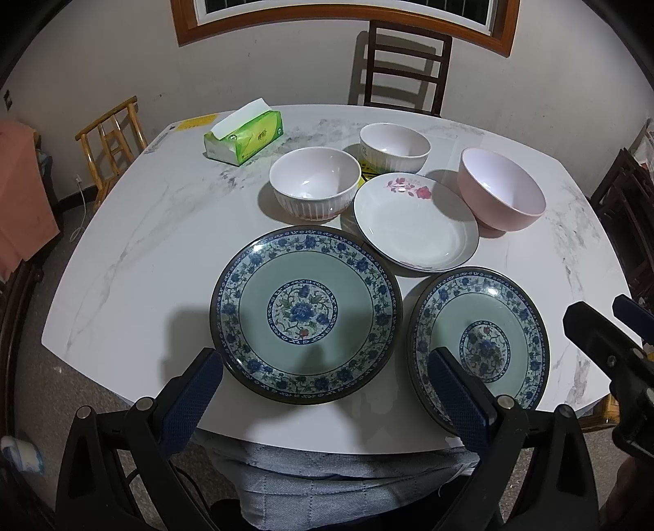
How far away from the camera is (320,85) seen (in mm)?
907

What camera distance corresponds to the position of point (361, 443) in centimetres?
19.6

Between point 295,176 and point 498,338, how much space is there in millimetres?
337

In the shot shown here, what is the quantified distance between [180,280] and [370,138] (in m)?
0.363

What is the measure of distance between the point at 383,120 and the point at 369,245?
1.326ft

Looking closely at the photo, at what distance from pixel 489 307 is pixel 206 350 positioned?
29.4 cm

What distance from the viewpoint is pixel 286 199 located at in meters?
0.274

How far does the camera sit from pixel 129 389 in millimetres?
211

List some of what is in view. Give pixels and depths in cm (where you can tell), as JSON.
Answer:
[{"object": "green tissue box", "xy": [245, 137], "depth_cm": 37.4}, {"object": "light wooden chair", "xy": [110, 135]}, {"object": "marble table", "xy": [143, 253], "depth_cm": 31.1}, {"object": "pink bowl", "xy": [501, 192], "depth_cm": 33.5}]

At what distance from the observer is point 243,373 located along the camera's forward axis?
0.214 meters

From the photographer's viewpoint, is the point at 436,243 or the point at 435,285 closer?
the point at 435,285

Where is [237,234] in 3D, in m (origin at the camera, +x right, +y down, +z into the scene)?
(-0.119, -0.059, 0.321)

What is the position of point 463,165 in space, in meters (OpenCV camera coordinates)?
(0.184, -0.150, 0.274)

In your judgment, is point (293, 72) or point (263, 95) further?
point (263, 95)

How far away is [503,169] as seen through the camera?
12.34 inches

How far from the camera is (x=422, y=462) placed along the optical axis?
19.6 cm

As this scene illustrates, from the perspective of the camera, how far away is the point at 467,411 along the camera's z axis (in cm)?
6.8
